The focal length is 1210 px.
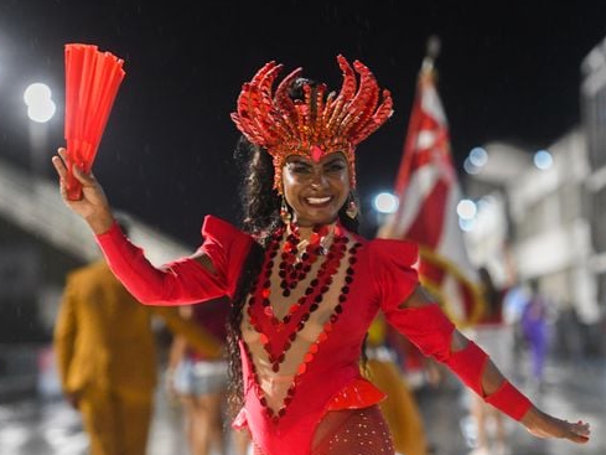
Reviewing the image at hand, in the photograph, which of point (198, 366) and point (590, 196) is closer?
point (198, 366)

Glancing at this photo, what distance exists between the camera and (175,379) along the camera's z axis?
34.8 feet

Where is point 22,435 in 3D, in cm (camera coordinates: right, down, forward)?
(-378, 281, 1636)

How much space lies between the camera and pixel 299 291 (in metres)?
3.99

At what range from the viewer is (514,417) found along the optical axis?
409cm

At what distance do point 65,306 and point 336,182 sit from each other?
4.27 m

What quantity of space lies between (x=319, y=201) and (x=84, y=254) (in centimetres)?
3126

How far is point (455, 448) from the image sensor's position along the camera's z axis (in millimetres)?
13103

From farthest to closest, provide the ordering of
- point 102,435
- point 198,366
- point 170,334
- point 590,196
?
point 590,196 → point 170,334 → point 198,366 → point 102,435

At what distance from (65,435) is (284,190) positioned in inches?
500

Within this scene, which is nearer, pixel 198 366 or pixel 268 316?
pixel 268 316

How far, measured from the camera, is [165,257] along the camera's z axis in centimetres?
4416

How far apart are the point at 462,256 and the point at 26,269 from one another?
1624 cm

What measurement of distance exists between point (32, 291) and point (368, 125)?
74.2 feet

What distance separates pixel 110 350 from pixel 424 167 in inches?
175

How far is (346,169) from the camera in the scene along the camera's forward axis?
13.4ft

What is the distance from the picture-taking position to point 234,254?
4.09 meters

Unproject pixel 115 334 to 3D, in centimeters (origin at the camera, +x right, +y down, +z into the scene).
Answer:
(-120, 68, 779)

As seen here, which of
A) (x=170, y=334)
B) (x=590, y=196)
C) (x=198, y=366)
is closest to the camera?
(x=198, y=366)

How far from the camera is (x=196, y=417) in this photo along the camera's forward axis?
10.6m

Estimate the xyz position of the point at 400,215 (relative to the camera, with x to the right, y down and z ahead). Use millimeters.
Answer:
(894, -113, 11092)

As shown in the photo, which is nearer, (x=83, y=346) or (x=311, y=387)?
(x=311, y=387)

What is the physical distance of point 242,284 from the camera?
407 cm
